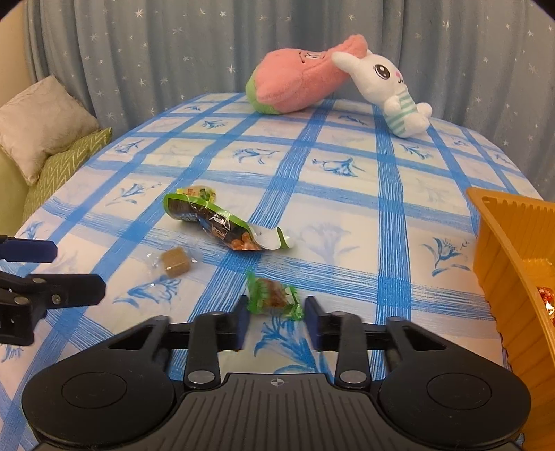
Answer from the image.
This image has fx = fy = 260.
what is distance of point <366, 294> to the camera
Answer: Around 179 mm
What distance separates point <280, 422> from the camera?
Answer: Around 43 mm
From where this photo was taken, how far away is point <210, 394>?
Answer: Around 50 mm
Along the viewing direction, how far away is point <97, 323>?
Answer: Around 158 mm
